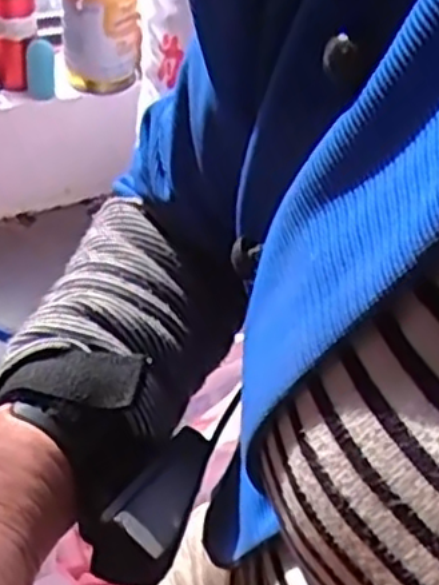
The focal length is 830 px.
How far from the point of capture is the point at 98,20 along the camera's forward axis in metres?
1.382

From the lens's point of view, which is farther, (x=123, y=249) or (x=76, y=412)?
(x=123, y=249)

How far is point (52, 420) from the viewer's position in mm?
296

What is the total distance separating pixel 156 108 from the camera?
0.355 meters

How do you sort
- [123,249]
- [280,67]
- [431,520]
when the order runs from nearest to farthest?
[431,520] → [280,67] → [123,249]

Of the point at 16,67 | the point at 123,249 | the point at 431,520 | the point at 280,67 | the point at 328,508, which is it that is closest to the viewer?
the point at 431,520

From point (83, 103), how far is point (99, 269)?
3.843ft

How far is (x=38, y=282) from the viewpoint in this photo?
1493 mm

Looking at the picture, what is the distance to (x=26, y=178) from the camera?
1.504m

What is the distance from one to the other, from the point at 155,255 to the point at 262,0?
5.58 inches

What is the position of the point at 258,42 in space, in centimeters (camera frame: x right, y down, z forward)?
(1.0, -6.6, 23.5)

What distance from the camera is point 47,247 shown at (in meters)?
1.539

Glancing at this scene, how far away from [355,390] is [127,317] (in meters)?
0.147

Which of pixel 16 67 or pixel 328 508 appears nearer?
pixel 328 508

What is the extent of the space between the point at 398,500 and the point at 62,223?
1.437 metres

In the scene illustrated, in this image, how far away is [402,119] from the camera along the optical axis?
19.7cm

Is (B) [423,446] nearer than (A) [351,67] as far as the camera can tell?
Yes

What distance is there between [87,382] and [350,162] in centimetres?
13.9

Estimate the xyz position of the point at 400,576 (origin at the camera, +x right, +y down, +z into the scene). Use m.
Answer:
(0.042, 0.065, 0.184)

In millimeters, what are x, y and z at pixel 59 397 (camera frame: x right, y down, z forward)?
(-58, 38, 298)

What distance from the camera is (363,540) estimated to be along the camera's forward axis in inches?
7.53

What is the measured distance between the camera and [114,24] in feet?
4.613
